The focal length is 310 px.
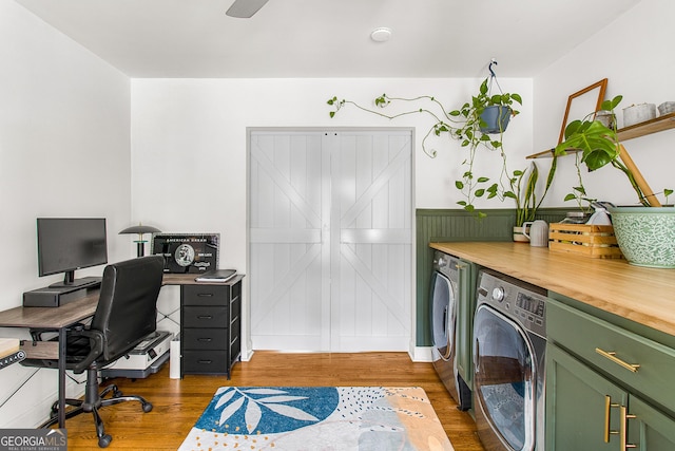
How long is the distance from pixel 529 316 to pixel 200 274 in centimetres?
252

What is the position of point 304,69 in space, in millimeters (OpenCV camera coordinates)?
(-282, -1324, 2633)

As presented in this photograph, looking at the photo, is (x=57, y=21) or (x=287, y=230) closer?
(x=57, y=21)

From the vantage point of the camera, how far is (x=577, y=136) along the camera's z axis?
130cm

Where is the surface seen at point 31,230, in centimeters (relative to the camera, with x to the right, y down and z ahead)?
(-189, 3, 191)

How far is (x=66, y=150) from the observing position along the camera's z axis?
2.16m

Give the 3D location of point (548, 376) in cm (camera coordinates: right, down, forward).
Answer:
(78, 56, 115)

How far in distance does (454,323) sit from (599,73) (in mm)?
1921

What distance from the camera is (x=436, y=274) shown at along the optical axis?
2.53m

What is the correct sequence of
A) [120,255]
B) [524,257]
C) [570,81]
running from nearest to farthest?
[524,257], [570,81], [120,255]

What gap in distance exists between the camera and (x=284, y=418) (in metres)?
1.99

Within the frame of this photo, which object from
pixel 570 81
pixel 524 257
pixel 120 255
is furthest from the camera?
pixel 120 255

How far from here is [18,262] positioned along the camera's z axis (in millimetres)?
1840

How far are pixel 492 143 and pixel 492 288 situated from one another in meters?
1.52

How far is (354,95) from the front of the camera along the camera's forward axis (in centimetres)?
281

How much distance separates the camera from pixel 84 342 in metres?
1.94

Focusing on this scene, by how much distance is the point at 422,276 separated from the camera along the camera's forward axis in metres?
2.82

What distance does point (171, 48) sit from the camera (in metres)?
2.30

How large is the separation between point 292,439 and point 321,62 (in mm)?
2666

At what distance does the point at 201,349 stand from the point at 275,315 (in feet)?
2.33

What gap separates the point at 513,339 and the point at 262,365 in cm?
208

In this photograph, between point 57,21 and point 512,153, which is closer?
point 57,21

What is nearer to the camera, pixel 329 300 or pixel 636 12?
pixel 636 12
